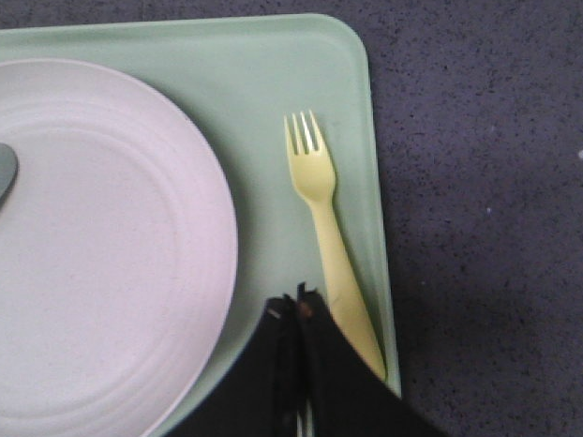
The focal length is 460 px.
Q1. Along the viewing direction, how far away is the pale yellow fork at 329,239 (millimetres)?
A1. 255 mm.

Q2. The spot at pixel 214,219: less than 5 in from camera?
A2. No.

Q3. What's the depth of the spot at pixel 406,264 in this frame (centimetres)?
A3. 25.8 cm.

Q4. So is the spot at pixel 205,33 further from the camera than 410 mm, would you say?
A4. No.

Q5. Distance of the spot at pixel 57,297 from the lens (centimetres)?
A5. 25.4 cm.

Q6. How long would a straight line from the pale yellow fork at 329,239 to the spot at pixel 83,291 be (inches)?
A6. 5.4 in.

